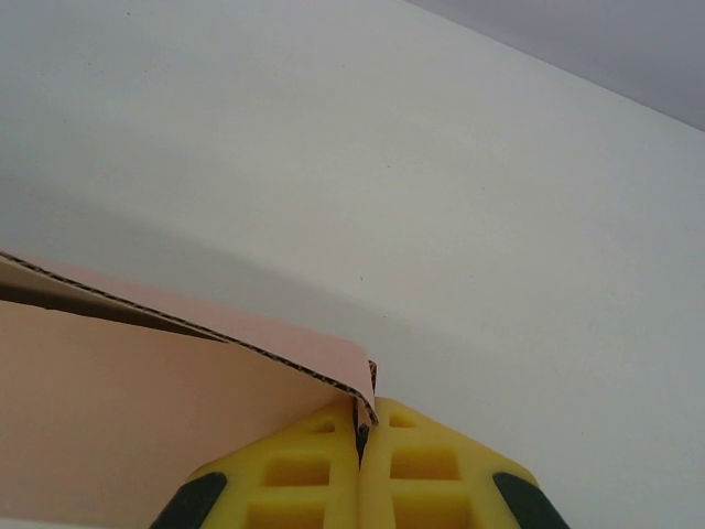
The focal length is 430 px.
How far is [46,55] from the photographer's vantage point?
0.915 ft

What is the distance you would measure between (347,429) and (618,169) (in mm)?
394

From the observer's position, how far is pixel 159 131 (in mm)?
269

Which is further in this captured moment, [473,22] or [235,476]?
[473,22]

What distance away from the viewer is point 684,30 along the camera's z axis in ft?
1.411

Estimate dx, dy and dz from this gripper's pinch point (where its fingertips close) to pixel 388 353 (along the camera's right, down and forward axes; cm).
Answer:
(1.7, 1.2, 13.5)

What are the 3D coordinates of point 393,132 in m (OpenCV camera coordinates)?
(0.029, -0.099, 0.325)

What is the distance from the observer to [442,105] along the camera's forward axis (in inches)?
14.18

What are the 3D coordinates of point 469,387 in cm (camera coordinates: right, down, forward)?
(6.1, 6.6, 23.0)

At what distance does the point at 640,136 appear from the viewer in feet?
1.365

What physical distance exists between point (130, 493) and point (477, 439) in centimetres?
15.6

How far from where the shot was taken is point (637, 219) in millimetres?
344

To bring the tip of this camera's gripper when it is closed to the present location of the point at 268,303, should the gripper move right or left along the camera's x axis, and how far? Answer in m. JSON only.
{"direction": "left", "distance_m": 0.047}

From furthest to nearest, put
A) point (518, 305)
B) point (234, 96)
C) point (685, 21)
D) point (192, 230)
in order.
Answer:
point (685, 21) → point (234, 96) → point (518, 305) → point (192, 230)

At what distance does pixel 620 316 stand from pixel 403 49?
288 mm

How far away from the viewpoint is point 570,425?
232 mm

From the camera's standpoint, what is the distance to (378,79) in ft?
1.170

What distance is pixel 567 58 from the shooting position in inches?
18.62

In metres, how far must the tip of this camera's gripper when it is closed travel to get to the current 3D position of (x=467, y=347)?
0.162

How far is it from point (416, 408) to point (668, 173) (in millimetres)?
350

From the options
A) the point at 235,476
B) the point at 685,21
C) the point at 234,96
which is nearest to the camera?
the point at 235,476

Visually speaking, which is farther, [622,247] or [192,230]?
[622,247]

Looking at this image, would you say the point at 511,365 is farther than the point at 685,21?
No

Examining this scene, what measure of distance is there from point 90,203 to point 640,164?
43.8cm

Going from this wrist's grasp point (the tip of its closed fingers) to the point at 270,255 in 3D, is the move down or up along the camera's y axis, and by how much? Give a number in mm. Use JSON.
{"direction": "up", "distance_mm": 41}

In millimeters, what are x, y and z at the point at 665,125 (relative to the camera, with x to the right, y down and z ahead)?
(323, -144, 442)

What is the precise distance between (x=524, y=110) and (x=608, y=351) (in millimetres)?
229
